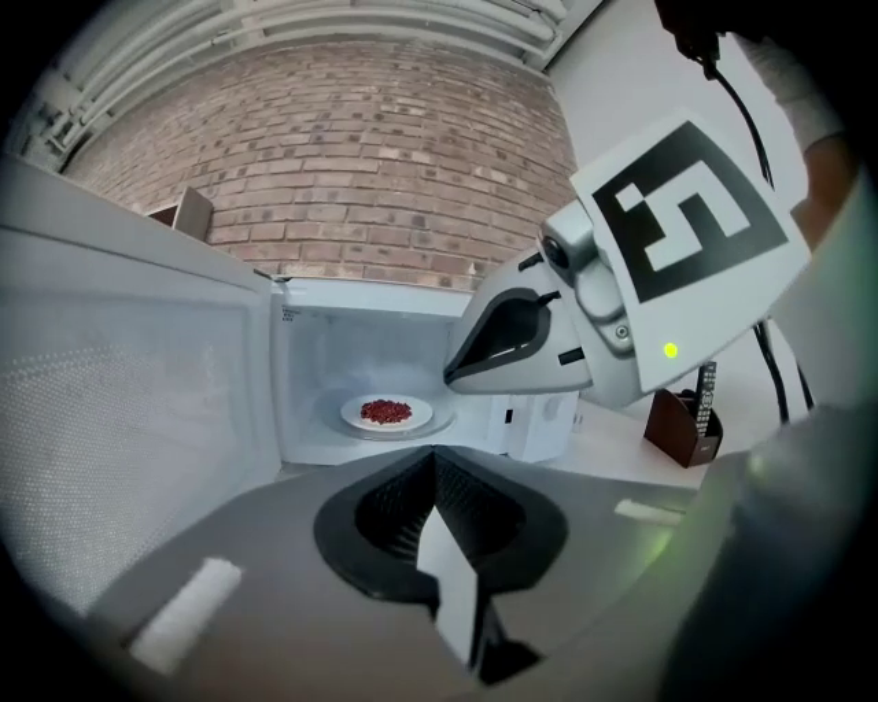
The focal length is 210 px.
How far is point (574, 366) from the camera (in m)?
0.091
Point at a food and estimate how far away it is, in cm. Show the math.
Position in the image: (382, 410)
Opposite edges: (361, 412), (410, 412)
Apparent size = 410 − 361 = 49 px
Real size ≈ 8.0 cm
Distance from the camera = focal length × real size ÷ apparent size = 210 × 8.0 ÷ 49 = 34.3 cm
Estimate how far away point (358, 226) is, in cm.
49.9
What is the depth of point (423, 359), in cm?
51.6
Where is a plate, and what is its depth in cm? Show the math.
Position in the image: (421, 413)
Opposite edges: (340, 413), (432, 413)
Apparent size = 432 − 340 = 92 px
Real size ≈ 14.6 cm
Distance from the camera = focal length × real size ÷ apparent size = 210 × 14.6 ÷ 92 = 33.3 cm
